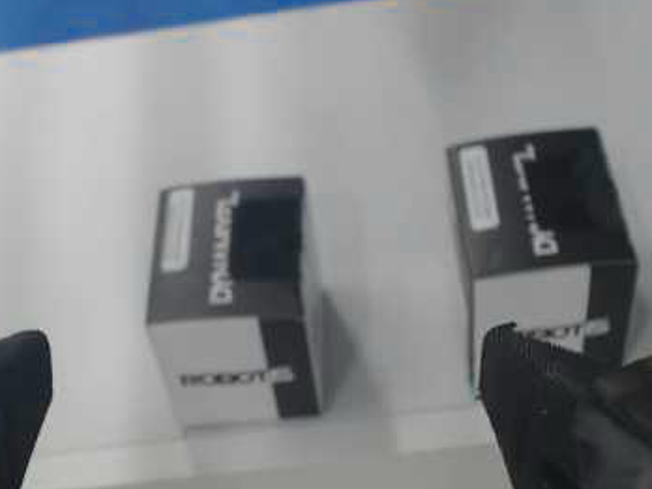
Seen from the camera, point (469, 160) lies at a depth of 0.385 m.
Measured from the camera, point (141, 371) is 0.408 m away.
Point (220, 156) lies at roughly 0.478 m from the camera.
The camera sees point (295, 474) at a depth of 0.381 m.
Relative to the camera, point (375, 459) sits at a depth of 0.377 m.
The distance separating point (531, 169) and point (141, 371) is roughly 0.144 m.
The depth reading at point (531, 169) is 0.379 m.
